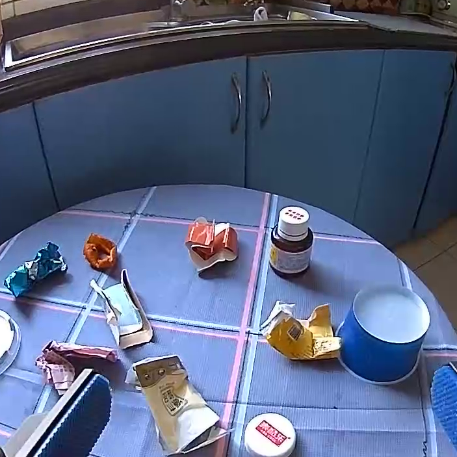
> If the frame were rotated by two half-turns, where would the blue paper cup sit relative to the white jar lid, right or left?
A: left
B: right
B
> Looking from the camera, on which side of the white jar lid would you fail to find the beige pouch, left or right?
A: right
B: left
A
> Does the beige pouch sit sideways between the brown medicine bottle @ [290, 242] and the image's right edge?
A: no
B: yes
A
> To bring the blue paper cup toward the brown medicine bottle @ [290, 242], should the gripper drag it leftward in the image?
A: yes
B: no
A
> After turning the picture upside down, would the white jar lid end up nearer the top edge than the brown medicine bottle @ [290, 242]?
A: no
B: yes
B
